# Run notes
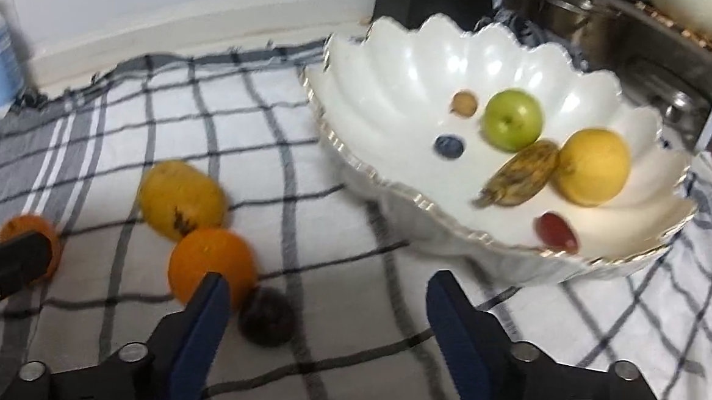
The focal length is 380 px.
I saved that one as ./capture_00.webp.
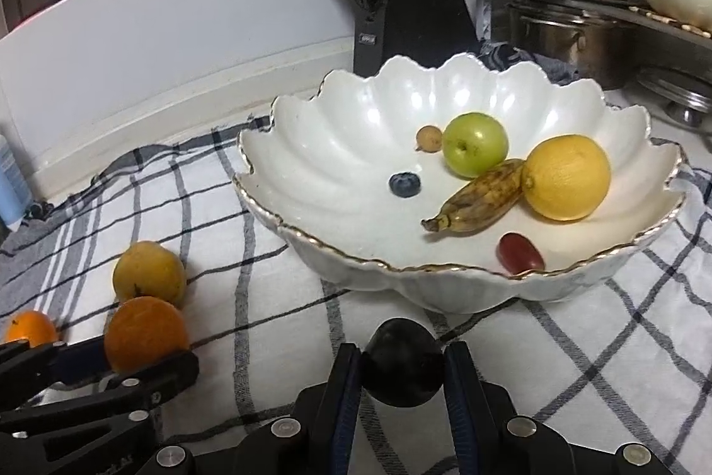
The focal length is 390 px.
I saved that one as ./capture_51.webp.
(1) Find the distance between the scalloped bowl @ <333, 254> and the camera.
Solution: 5.8 inches
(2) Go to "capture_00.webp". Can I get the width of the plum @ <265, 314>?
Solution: 1.1 inches
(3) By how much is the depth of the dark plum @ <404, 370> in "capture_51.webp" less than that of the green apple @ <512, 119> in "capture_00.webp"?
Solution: 5.4 inches
